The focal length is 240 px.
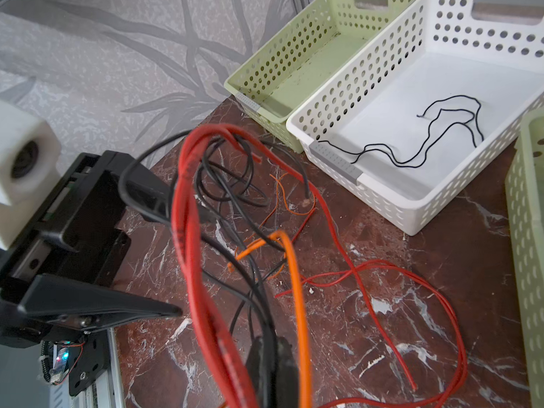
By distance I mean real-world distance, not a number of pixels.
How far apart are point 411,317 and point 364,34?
19.58 inches

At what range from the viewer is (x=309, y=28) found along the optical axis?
1.711ft

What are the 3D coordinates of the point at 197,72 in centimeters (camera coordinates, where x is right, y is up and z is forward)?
(-18.8, 30.8, 61.4)

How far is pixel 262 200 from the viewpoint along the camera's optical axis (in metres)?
0.408

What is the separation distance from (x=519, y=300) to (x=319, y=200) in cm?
22.0

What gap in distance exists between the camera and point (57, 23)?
0.444m

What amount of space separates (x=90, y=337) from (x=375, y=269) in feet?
1.501

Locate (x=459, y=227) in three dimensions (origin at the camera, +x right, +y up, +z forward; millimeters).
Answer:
(208, -25, 276)

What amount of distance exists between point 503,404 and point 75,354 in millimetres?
553

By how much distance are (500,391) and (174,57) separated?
0.727 metres

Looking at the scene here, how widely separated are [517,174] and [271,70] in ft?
1.440

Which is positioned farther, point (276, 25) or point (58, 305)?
point (276, 25)

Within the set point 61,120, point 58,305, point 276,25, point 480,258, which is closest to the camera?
point 58,305

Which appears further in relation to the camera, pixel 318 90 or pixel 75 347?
pixel 75 347

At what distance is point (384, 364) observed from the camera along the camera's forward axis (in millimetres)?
241

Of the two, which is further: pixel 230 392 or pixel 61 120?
pixel 61 120

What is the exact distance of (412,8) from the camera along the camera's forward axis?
1.194 ft

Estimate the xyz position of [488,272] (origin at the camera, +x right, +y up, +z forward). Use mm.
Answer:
(214, -63, 246)

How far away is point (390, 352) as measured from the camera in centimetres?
24.5

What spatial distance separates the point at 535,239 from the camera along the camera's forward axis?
177mm

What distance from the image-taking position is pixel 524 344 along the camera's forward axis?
20.6 cm

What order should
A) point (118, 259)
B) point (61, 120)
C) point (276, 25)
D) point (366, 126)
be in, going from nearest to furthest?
point (118, 259) → point (366, 126) → point (61, 120) → point (276, 25)

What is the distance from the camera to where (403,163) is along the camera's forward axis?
1.094 feet
